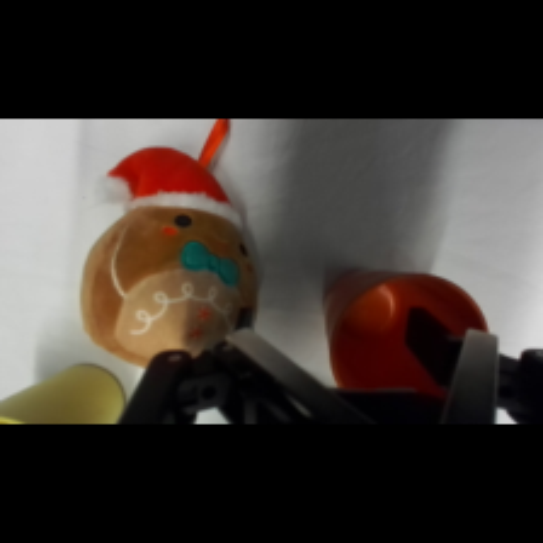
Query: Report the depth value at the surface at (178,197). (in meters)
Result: Depth: 0.16 meters.
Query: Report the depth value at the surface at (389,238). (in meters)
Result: Depth: 0.21 meters.
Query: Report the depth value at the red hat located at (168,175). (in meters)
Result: Depth: 0.16 meters.
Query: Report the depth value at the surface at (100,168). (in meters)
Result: Depth: 0.20 meters.
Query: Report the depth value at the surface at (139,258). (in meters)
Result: Depth: 0.14 meters.
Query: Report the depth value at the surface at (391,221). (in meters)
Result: Depth: 0.21 meters.
